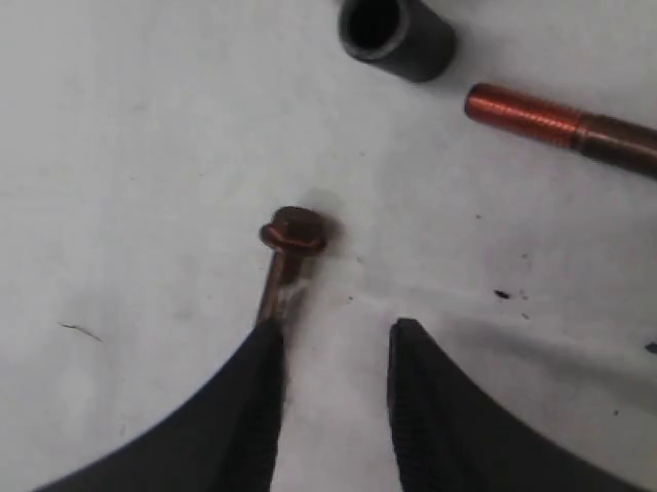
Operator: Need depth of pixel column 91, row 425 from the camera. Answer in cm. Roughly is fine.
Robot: About 22 centimeters from the camera.
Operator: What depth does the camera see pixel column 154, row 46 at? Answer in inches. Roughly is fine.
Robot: 7 inches or so.
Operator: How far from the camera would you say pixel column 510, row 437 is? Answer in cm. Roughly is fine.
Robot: It's 7 centimeters away.
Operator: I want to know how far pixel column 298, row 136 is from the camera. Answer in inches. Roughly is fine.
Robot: Roughly 6 inches from the viewpoint.
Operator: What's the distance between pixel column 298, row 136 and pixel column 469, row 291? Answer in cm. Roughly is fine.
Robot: It comes to 7 centimeters.
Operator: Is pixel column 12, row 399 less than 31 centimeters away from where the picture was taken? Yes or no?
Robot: Yes.
